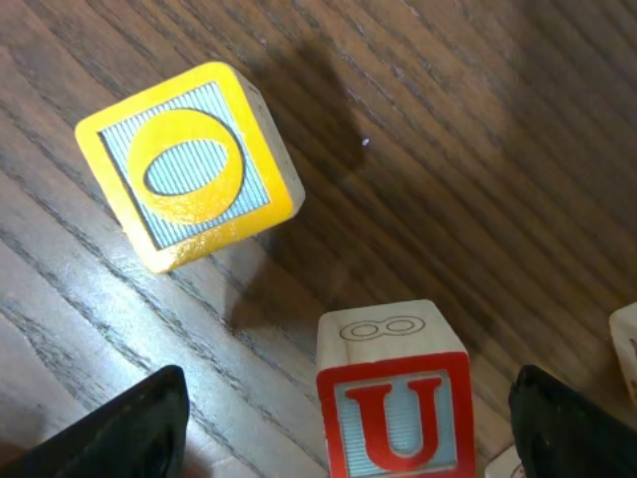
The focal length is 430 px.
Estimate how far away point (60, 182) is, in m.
0.10
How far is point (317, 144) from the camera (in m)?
0.10
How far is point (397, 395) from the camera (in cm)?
8.3
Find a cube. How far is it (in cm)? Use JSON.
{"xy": [187, 157], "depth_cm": 7.4}
